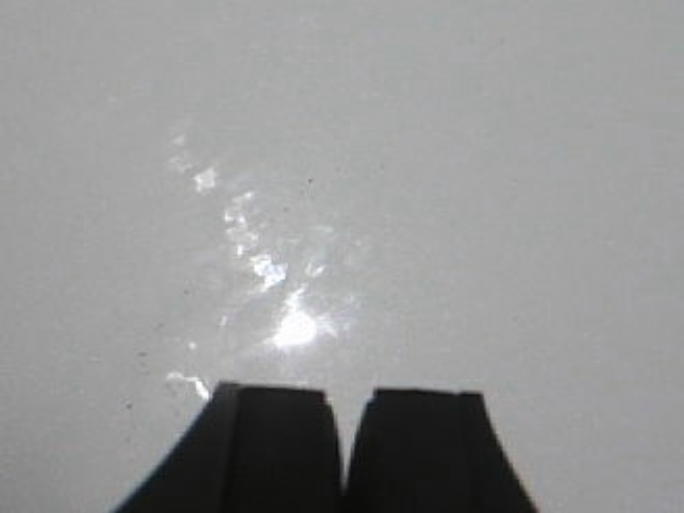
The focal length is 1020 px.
Operator: From the viewpoint of this shot, is pixel 653,463 under 700 mm away? Format: JSON
Robot: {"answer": true}
Operator: From the viewpoint of this shot, is pixel 443,486 under 200 mm away? Format: JSON
Robot: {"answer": true}
Operator: From the viewpoint of this shot, is pixel 472,428 under 200 mm away? Format: JSON
Robot: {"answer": true}
